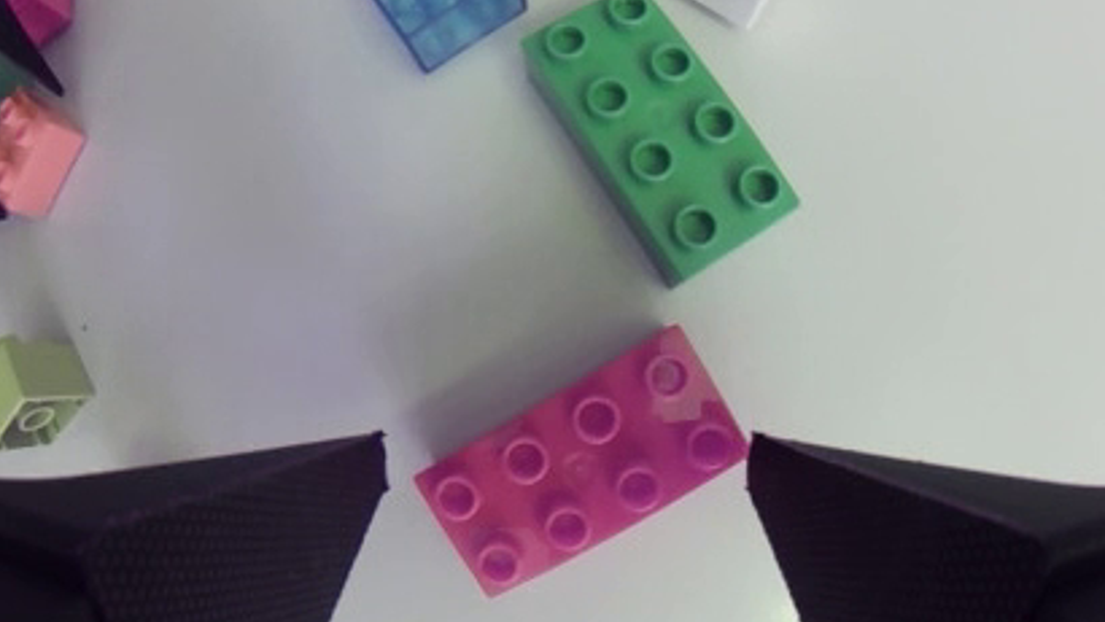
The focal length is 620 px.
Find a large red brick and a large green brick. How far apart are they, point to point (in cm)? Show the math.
Large red brick: at (578, 494), depth ~ 11.8 cm
Large green brick: at (661, 130), depth ~ 12.4 cm
Gap in the image plane ~ 7.6 cm
Depth gap = 12.4 - 11.8 = 0.6 cm
Straight-line distance = sqrt(gap in the image plane**2 + depth gap**2) = sqrt(7.6**2 + 0.6**2) = 7.6 cm
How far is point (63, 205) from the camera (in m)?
0.15
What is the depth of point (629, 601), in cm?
13.4
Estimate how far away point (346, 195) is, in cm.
14.3
